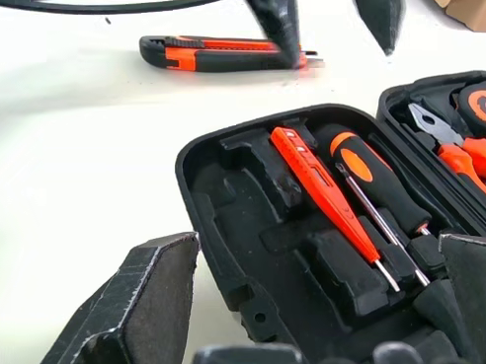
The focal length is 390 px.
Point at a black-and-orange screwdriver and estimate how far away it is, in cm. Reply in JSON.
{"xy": [306, 167], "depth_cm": 23.0}
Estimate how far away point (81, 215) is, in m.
0.22
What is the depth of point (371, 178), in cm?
23.9
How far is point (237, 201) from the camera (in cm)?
23.4
